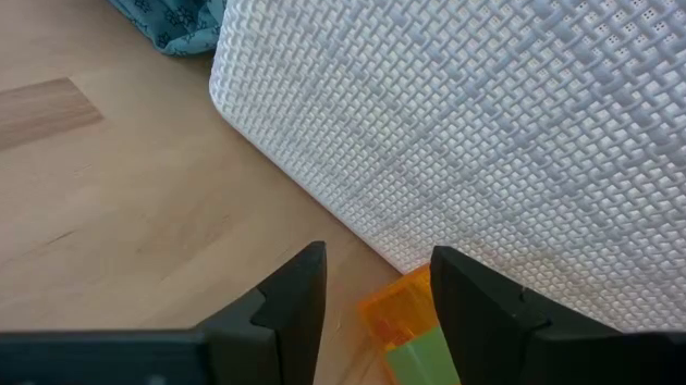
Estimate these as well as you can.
Please tell me whether point [327, 44] or point [401, 236] is farther from the camera. Tell me briefly.
point [401, 236]
Please tell me whether point [574, 164] or point [264, 274] is farther from the camera. Tell me briefly.
point [264, 274]
Please tell me whether point [17, 238] or point [597, 26] is farther from the camera. Tell me briefly.
point [17, 238]
how far is it point [597, 26] to point [574, 164]
Give it in m. Tell me briefly.
They're about 0.039 m apart.
